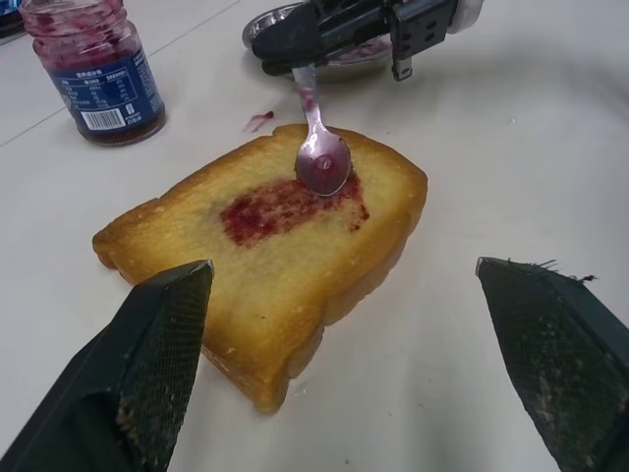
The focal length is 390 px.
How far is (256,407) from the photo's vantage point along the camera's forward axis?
13.2 cm

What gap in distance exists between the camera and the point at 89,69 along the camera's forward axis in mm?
216

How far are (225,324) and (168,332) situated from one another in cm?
6.5

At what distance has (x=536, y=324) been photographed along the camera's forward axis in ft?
0.244

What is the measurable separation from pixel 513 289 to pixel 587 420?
27mm

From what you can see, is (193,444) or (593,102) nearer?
(193,444)

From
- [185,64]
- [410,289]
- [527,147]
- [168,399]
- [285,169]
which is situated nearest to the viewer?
[168,399]

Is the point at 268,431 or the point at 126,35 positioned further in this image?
the point at 126,35

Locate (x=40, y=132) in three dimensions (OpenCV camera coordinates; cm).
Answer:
(-19.4, -7.6, 27.4)

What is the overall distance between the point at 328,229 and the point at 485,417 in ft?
0.298

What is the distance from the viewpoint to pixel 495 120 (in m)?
0.254

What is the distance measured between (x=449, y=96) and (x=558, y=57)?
0.113 m

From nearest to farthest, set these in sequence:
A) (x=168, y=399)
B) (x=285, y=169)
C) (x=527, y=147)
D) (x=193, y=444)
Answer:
(x=168, y=399) → (x=193, y=444) → (x=285, y=169) → (x=527, y=147)

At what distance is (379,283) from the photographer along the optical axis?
17.2 cm

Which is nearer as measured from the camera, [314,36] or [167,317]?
[167,317]

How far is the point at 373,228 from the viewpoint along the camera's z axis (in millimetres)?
167

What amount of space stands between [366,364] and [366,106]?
0.188 metres

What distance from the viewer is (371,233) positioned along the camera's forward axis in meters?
0.165

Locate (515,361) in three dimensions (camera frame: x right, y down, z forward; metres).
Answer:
(0.043, 0.026, 0.082)

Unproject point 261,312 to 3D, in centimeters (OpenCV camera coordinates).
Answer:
(-1.9, 2.7, 14.1)

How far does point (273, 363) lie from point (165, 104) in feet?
0.776

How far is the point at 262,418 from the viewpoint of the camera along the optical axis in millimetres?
137

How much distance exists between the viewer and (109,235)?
6.81 inches
